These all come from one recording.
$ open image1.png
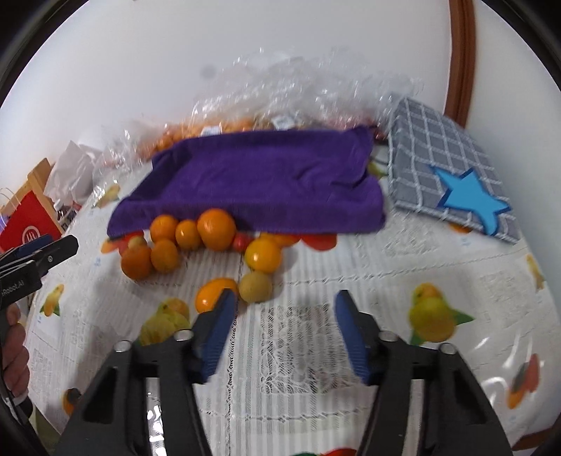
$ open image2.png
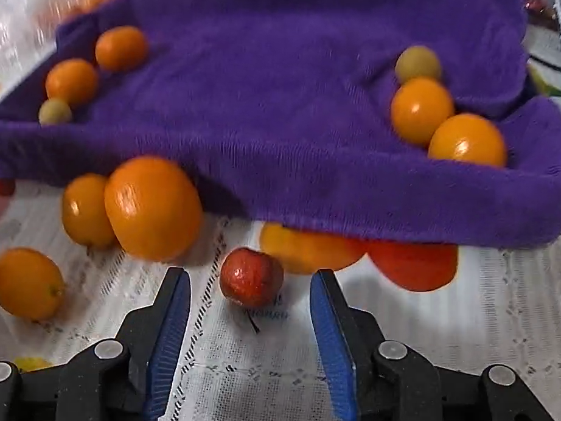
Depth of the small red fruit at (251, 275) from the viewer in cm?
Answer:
12.5cm.
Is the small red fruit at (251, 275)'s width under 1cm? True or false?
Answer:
False.
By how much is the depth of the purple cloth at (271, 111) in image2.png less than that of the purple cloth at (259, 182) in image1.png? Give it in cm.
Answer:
9.0cm.
